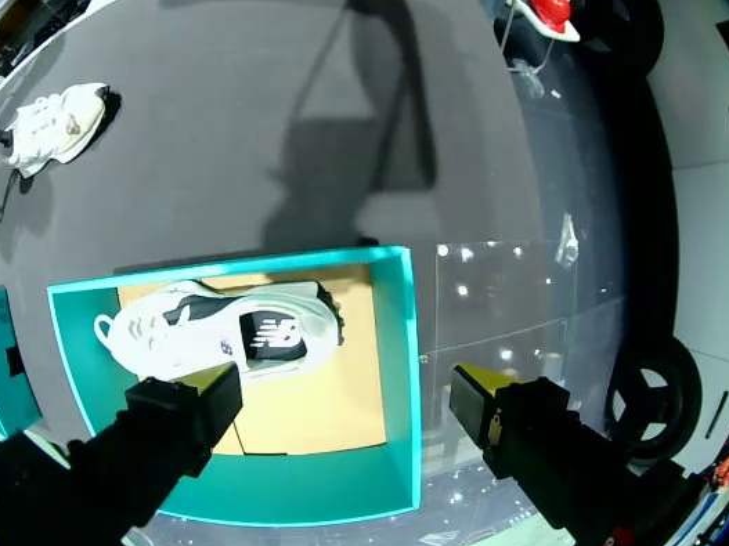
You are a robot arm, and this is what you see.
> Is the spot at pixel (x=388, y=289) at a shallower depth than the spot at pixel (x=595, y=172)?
yep
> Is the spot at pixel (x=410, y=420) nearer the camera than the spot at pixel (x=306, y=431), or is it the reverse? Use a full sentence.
Between the spot at pixel (x=410, y=420) and the spot at pixel (x=306, y=431), the one that comes first in depth is the spot at pixel (x=410, y=420).
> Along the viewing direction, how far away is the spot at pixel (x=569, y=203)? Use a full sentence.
The camera's distance to the spot at pixel (x=569, y=203) comes out to 1260mm.
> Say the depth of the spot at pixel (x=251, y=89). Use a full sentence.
The camera is separated from the spot at pixel (x=251, y=89) by 314mm.
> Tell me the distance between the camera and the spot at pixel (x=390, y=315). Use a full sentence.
Along the camera's viewing axis, the spot at pixel (x=390, y=315) is 281mm out.
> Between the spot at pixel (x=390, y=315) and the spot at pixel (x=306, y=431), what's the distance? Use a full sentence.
The Euclidean distance from the spot at pixel (x=390, y=315) to the spot at pixel (x=306, y=431) measures 222mm.
